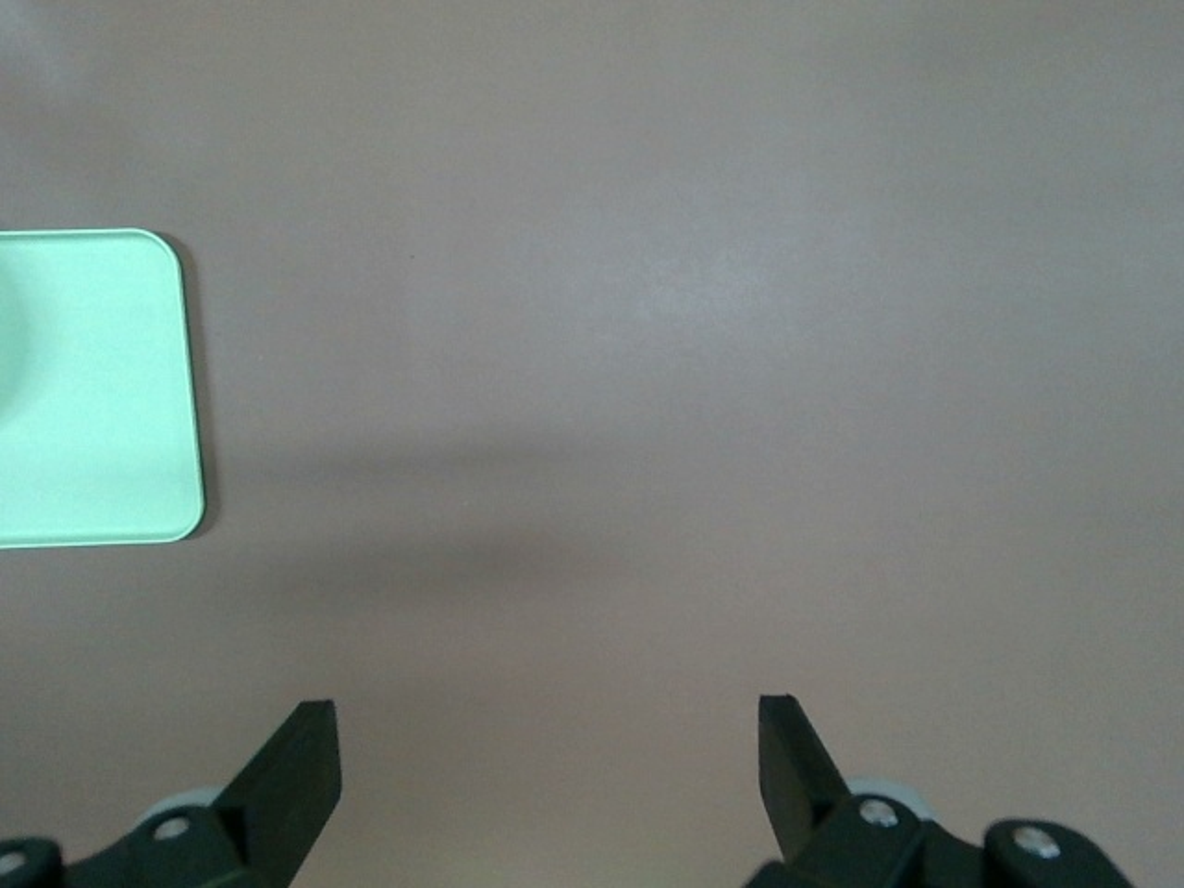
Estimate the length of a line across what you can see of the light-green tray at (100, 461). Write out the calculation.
True span ≈ 26.5 cm
Edge pixels: (95, 232), (102, 543)
Apparent span = √((102 − 95)² + (543 − 232)²) = 311 px
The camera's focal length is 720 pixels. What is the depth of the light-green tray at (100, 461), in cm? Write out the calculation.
Distance from the camera = focal length × true span / apparent span = 720 × 26.5 / 311 = 61.4 cm
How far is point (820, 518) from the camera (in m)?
0.639
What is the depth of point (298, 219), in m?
0.595
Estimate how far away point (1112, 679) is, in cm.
66.5
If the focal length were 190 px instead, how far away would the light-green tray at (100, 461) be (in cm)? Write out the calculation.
Distance from the camera = focal length × true span / apparent span = 190 × 26.5 / 311 = 16.2 cm
